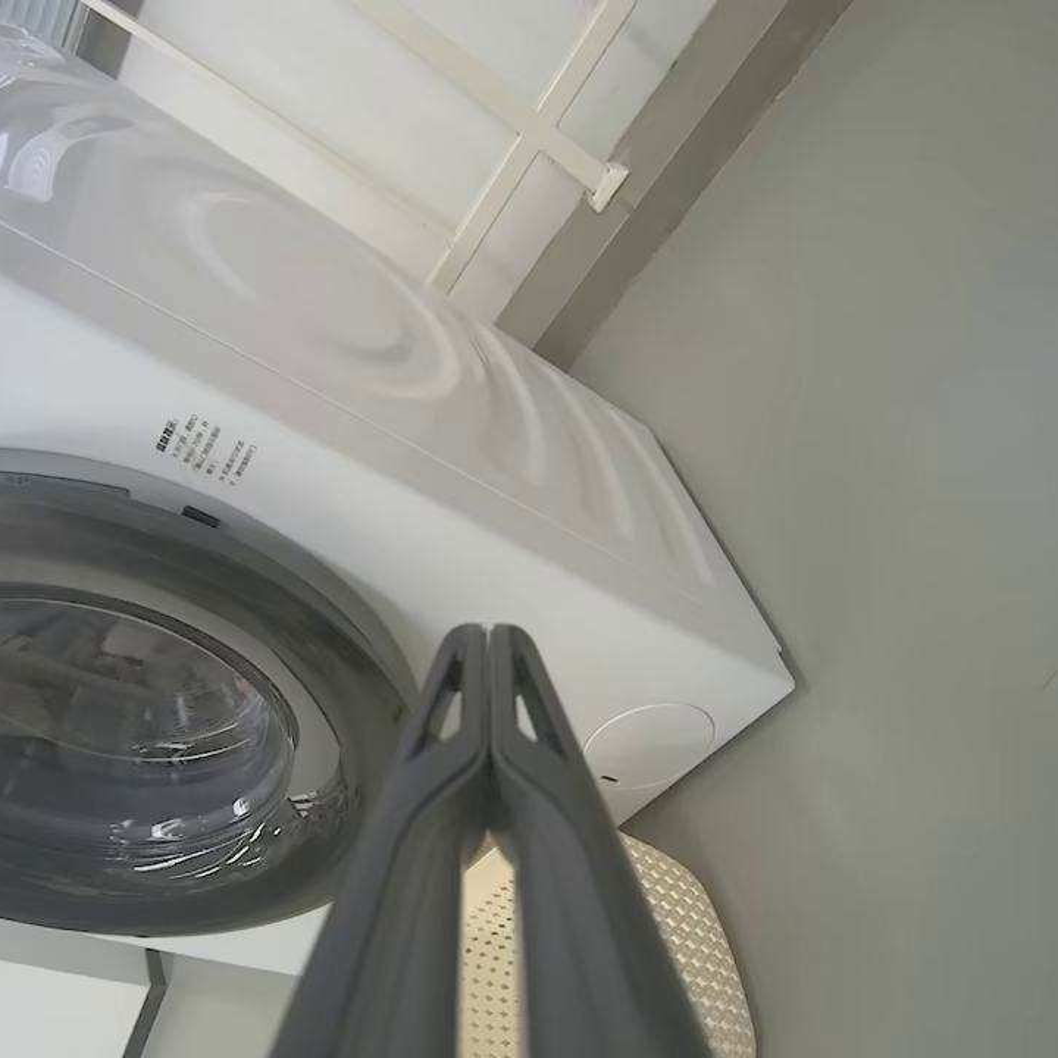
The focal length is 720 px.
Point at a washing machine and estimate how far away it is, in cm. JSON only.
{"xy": [46, 479], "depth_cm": 34.3}
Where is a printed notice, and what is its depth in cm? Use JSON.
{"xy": [196, 443], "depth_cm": 36.2}
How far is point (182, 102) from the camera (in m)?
0.977
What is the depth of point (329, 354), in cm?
44.7
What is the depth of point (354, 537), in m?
0.402
